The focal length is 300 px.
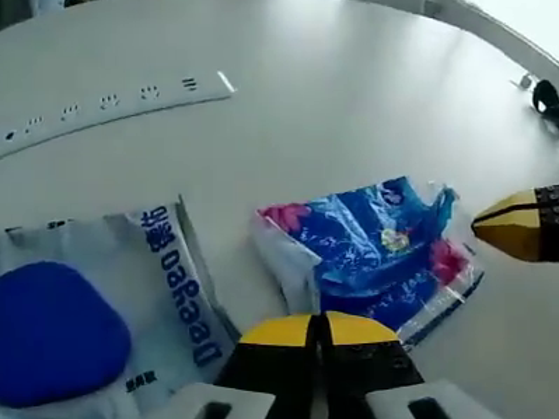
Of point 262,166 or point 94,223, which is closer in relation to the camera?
point 94,223

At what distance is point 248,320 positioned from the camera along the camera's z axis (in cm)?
14.4

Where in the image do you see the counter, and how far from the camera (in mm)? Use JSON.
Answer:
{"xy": [392, 83], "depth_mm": 360}

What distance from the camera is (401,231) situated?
158mm

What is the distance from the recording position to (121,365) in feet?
0.36

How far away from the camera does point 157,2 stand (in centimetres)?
48.2

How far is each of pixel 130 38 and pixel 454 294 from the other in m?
0.48

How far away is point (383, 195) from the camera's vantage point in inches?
6.84

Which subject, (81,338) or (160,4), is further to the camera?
(160,4)

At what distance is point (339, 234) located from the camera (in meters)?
0.15

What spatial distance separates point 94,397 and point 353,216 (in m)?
0.17

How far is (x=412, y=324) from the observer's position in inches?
5.30

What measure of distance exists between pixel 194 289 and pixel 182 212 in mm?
45

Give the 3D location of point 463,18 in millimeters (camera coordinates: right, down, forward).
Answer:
(1294, -1363, 1496)

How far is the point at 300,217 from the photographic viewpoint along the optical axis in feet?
0.51

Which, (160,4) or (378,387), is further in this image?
(160,4)

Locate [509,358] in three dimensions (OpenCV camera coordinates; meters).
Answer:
(0.150, 0.105, 0.137)

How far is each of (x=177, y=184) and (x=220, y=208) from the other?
0.118 ft
